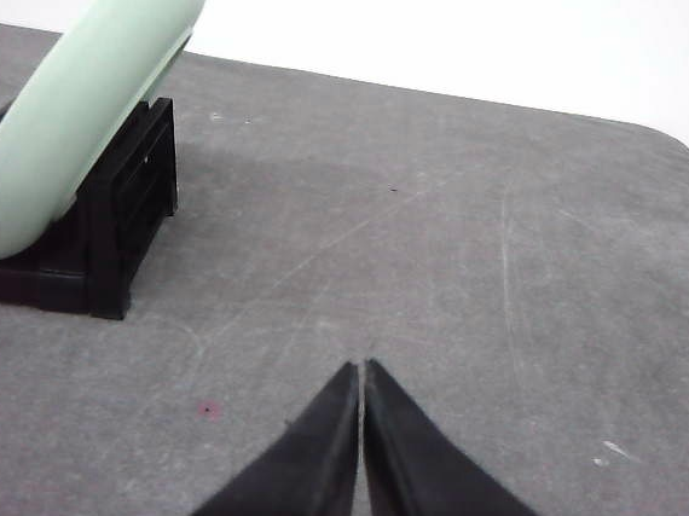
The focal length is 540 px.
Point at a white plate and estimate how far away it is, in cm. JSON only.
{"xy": [68, 111], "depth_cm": 19.8}
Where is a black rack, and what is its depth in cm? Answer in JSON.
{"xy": [81, 265], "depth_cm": 27.3}
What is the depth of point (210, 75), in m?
0.614
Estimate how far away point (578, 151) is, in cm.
59.7
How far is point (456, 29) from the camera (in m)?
0.648
